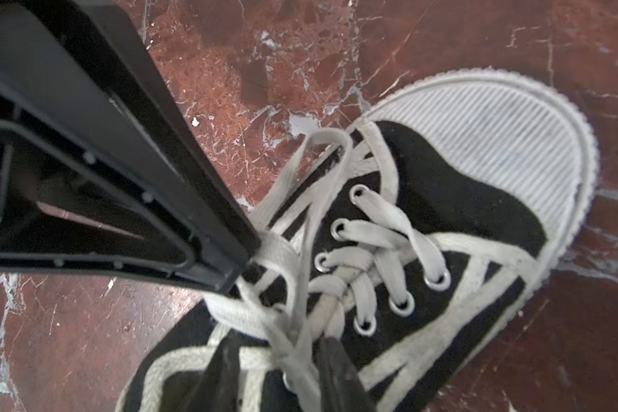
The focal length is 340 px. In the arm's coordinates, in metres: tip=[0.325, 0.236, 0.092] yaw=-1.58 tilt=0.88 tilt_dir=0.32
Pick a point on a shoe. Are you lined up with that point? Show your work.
Shoe: pixel (426, 225)
Spot straight below the gripper: (279, 348)
Offset right in the picture ~ 0.047 m
Offset up in the picture ~ 0.037 m
Picture right, in the arm's axes = (cos(yaw), sin(yaw)) = (cos(-1.58), sin(-1.58)) = (-0.009, -1.000)
Picture up, in the arm's axes = (-sin(yaw), cos(yaw)) = (1.000, -0.009)
Move = offset right * picture right + offset up * picture up = 0.047 * (-0.009, -1.000) + 0.037 * (1.000, -0.009) = (0.037, -0.047) m
Target = tip + move = (0.325, 0.236) + (0.037, -0.047) = (0.362, 0.189) m
Length of the move = sqrt(0.037**2 + (-0.047)**2) = 0.060 m
Lined up (within 0.02 m)? 0.060 >= 0.02, so no
